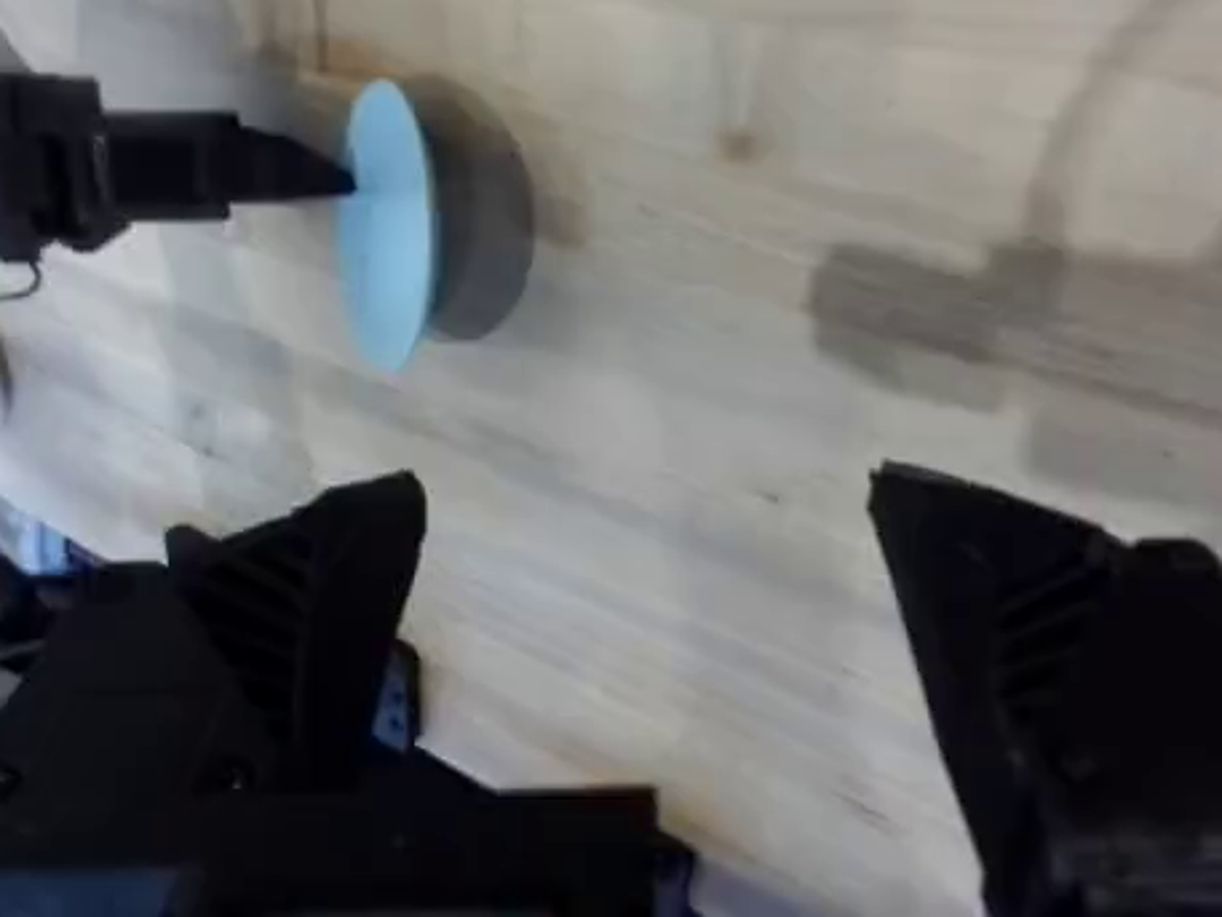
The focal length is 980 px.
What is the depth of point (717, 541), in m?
0.392
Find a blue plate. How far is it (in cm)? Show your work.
Pixel: (389, 220)
Opposite edges: (387, 84), (387, 370)
Span in pixels = 370 - 84 = 286 px
Real span ≈ 11.1 cm
Distance = focal length * real span / span in pixels = 980 * 11.1 / 286 = 38.0 cm
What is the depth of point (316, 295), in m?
0.469
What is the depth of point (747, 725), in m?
0.417
